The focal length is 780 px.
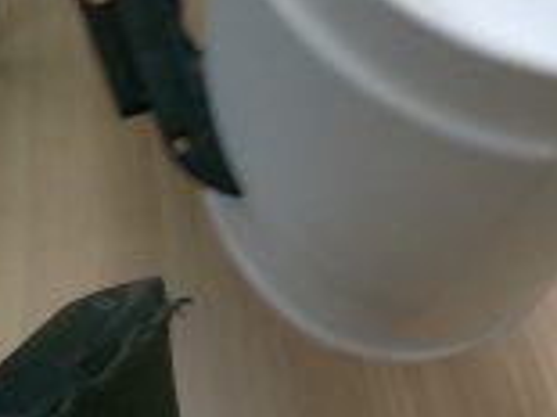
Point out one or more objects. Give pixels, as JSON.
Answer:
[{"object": "cup", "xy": [508, 120]}]

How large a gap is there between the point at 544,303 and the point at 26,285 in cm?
18.6

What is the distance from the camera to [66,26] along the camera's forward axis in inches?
15.26

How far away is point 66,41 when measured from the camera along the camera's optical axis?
0.382 meters

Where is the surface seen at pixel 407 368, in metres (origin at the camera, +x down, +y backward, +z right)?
(0.048, -0.228, 0.039)

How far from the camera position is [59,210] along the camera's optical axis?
31.9 centimetres

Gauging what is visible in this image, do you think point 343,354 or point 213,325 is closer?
point 343,354

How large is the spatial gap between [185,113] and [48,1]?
0.290 meters

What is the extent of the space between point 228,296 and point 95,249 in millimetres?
61

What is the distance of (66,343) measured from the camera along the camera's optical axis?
8.3cm

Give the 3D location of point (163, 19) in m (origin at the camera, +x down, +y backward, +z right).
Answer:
(-0.032, -0.142, -0.019)

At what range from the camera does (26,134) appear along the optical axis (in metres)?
0.352

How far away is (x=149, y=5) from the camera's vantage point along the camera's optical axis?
0.467 ft

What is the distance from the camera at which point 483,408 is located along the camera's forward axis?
213 mm

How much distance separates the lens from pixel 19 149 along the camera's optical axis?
1.140 ft

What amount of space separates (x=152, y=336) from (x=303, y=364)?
159 millimetres
